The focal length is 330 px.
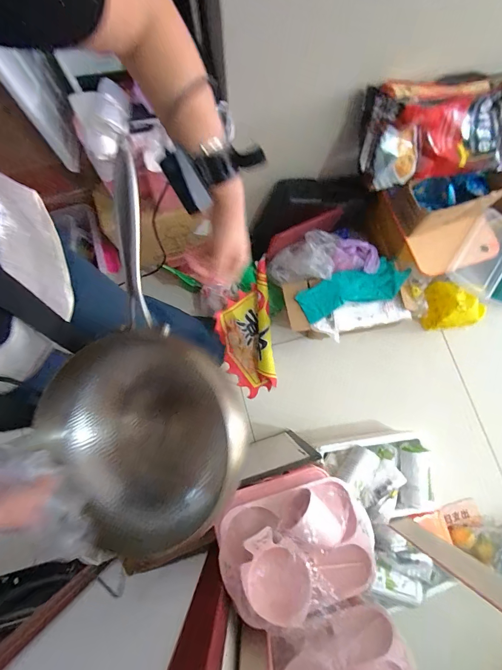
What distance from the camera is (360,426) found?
1183mm

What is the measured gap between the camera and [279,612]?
22.38 inches

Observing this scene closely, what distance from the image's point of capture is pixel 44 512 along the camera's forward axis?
36.8cm

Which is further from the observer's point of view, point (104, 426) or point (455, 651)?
point (455, 651)

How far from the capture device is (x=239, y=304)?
1185mm

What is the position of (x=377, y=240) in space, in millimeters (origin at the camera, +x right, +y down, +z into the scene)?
(426, -317, 1123)

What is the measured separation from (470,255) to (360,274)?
0.333m

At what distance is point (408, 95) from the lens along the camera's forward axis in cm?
75.6

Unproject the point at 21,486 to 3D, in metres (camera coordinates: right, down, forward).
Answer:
(-0.253, 0.167, 0.368)

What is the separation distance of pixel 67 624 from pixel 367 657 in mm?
549

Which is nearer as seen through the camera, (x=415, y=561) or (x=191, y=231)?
(x=415, y=561)

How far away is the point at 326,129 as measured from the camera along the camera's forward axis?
779mm

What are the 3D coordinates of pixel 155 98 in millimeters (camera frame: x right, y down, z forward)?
(-100, -248, 350)

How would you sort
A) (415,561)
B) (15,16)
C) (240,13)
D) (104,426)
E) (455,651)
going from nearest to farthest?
1. (15,16)
2. (104,426)
3. (240,13)
4. (415,561)
5. (455,651)

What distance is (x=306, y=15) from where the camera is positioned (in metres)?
0.554

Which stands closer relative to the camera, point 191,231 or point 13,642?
point 13,642

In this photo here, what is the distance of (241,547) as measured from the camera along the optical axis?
2.073 feet

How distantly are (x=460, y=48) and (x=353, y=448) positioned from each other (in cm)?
120.3

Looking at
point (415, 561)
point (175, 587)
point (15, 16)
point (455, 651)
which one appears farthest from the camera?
point (455, 651)

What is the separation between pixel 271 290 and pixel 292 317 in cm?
16.5

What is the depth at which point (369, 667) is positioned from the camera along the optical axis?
58.9 centimetres

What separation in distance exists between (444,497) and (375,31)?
1417mm

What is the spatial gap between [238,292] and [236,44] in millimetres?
679
